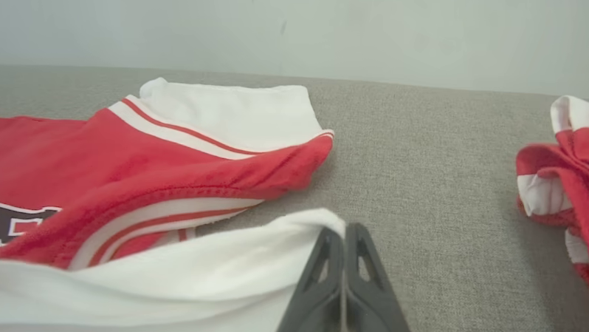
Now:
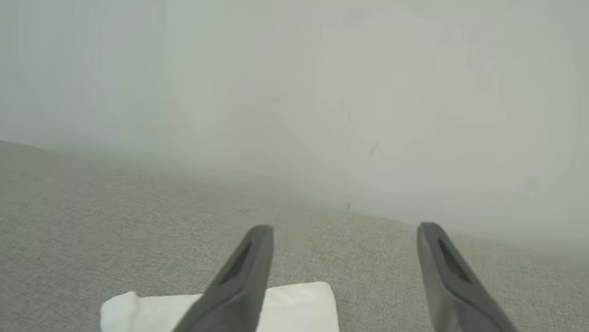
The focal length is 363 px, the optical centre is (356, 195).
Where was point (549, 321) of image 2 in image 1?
[413, 111]
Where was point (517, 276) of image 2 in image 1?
[395, 90]
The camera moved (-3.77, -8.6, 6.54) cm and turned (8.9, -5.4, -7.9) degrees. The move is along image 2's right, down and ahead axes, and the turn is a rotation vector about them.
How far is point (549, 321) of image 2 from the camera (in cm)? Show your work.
Same point in image 1: (413, 111)
Lens distortion: small
Without the rotation = (413, 111) rotated by (-8.9, 5.4, 7.9) degrees = (454, 178)
Parallax in y = 178 - 321 = -143 px
Pixels from centre = 178 - 195 = -17 px
Depth = (focal length * move down - pixels from centre * move ahead) / parallax = (363 * (-8.6) - (-17) * 6.54) / (-143) = (-3121.8 - (-111.18)) / (-143) = -3010.62 / (-143) = 21.1 cm
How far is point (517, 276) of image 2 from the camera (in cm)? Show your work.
Same point in image 1: (395, 90)
Lens distortion: small
Without the rotation = (395, 90) rotated by (-8.9, 5.4, 7.9) degrees = (438, 156)
Parallax in y = 156 - 276 = -120 px
Pixels from centre = 156 - 195 = -39 px
Depth = (focal length * move down - pixels from centre * move ahead) / parallax = (363 * (-8.6) - (-39) * 6.54) / (-120) = (-3121.8 - (-255.06)) / (-120) = -2866.74 / (-120) = 23.9 cm
